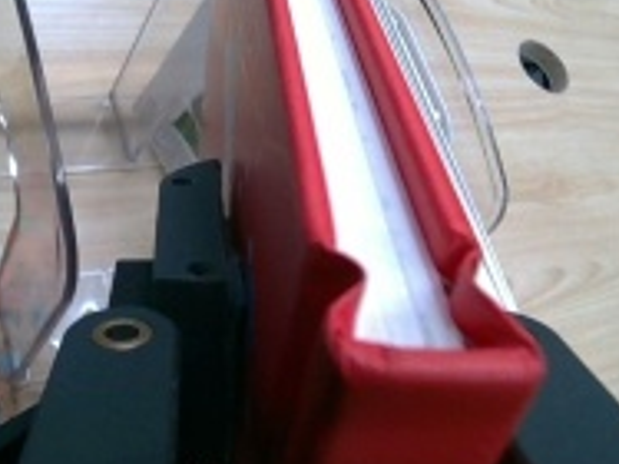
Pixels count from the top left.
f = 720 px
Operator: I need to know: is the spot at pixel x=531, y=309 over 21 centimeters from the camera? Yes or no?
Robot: Yes
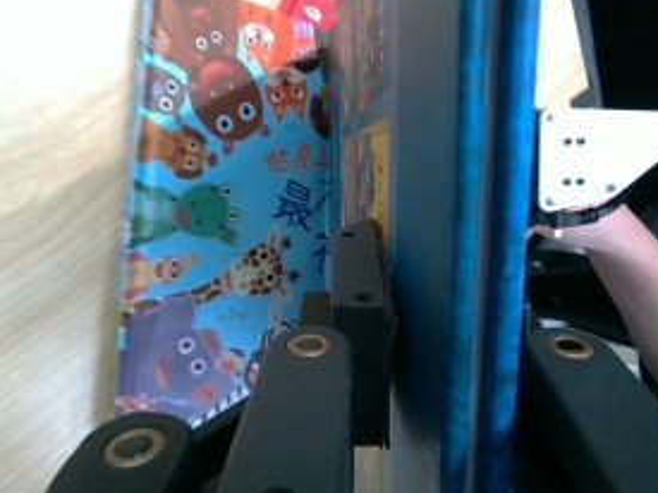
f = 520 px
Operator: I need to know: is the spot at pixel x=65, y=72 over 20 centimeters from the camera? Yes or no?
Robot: Yes
